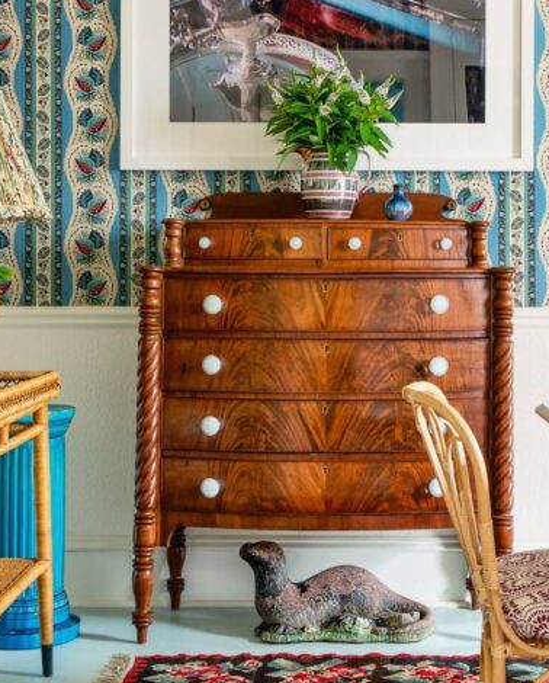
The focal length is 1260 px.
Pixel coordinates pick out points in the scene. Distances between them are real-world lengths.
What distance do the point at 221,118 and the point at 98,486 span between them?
1.36m

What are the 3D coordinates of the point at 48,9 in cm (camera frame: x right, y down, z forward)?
(-78, -115, 445)

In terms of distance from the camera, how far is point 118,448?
4.49m

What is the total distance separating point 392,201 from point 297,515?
3.51 feet

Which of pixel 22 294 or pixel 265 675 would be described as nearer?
pixel 265 675

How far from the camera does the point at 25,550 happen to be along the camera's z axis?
3.94m

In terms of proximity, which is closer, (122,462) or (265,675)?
(265,675)

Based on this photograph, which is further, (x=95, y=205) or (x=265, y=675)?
(x=95, y=205)

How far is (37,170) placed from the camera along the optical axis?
14.7 ft

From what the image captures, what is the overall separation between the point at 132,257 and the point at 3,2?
3.24ft

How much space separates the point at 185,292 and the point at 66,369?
2.43ft

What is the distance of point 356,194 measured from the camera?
162 inches

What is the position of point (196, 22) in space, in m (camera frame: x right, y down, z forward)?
(-0.27, -1.10, 4.40)

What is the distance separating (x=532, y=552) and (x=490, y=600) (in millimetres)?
318

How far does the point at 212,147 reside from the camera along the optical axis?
14.4 feet

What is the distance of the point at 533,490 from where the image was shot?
4398 millimetres

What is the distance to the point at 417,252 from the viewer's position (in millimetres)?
3963

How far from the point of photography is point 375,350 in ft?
12.8

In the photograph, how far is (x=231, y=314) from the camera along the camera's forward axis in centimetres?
392

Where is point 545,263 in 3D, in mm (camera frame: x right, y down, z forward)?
(948, -272, 4363)

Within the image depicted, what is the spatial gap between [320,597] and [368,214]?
1.31 m
